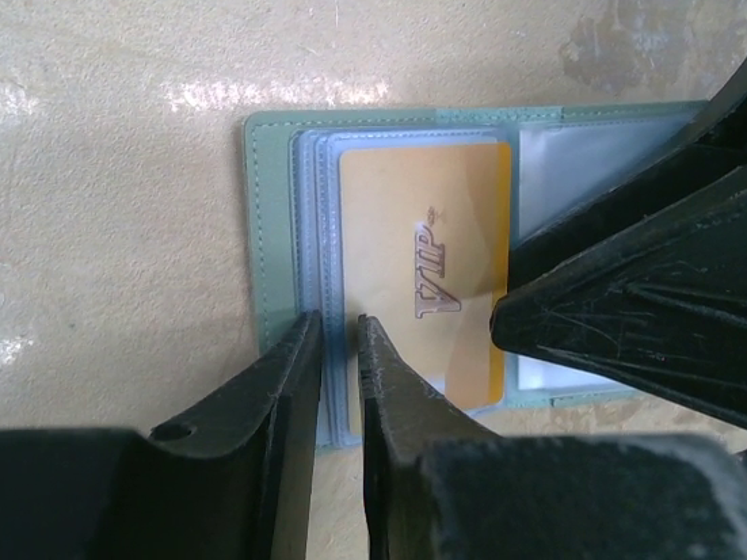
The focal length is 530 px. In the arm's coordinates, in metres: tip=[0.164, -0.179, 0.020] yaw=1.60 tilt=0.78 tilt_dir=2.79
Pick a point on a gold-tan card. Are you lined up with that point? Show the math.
Gold-tan card: at (426, 210)
Going straight down, the gripper lands at: (333, 322)
Error right in the image ≈ 0.027 m
Error up in the image ≈ 0.032 m
Image right, in the arm's axes = (cos(yaw), sin(yaw)) = (cos(1.60), sin(1.60)) = (-0.029, 1.000)
Image up, in the arm's axes = (-sin(yaw), cos(yaw)) = (-1.000, -0.029)
Move = error right * image right + error up * image up = 0.027 * (-0.029, 1.000) + 0.032 * (-1.000, -0.029) = (-0.033, 0.026) m
Goal = tip + move = (0.164, -0.179) + (-0.033, 0.026) = (0.131, -0.153) m
Length of the move = sqrt((-0.033)^2 + 0.026^2) = 0.042 m
Lined up (within 0.02 m)? 0.042 >= 0.02, so no
